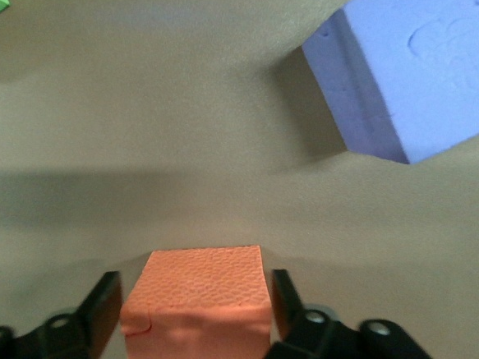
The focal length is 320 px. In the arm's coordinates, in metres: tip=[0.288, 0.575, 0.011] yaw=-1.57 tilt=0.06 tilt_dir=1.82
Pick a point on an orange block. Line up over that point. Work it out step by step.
Orange block: pixel (200, 296)
Where the gripper would land: (197, 278)
Offset right in the image ≈ 0.006 m
Offset up in the image ≈ 0.012 m (measured parallel to the ground, though from here the point appears below the landing spot)
Image right, in the arm's axes = (cos(yaw), sin(yaw)) = (cos(-1.57), sin(-1.57)) = (0.001, -1.000)
Image up, in the arm's axes = (-sin(yaw), cos(yaw)) = (1.000, 0.001)
Move = offset right · image right + offset up · image up = 0.006 · (0.001, -1.000) + 0.012 · (1.000, 0.001) = (0.012, -0.006) m
Goal = tip + move = (0.288, 0.575) + (0.012, -0.006) = (0.300, 0.569) m
Length of the move = √(0.012² + (-0.006)²) = 0.013 m
Lined up before moving (within 0.02 m)? 0.013 < 0.02, so yes
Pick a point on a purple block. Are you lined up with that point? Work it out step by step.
Purple block: pixel (405, 80)
Where the gripper would land: (197, 278)
Offset right in the image ≈ 0.075 m
Offset up in the image ≈ 0.093 m
Image right, in the arm's axes = (cos(yaw), sin(yaw)) = (cos(-1.57), sin(-1.57)) = (0.001, -1.000)
Image up, in the arm's axes = (-sin(yaw), cos(yaw)) = (1.000, 0.001)
Move = offset right · image right + offset up · image up = 0.075 · (0.001, -1.000) + 0.093 · (1.000, 0.001) = (0.093, -0.075) m
Goal = tip + move = (0.288, 0.575) + (0.093, -0.075) = (0.381, 0.500) m
Length of the move = √(0.093² + (-0.075)²) = 0.119 m
Lined up (within 0.02 m)? 0.119 ≥ 0.02, so no
